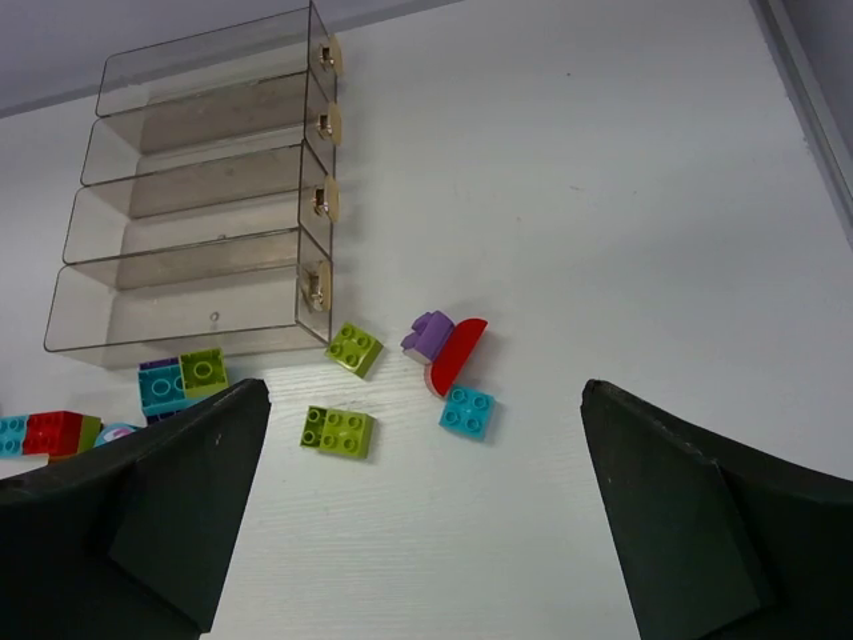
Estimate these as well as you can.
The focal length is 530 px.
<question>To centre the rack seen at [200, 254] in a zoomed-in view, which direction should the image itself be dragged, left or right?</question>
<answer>right</answer>
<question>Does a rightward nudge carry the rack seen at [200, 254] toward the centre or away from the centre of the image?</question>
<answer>toward the centre</answer>
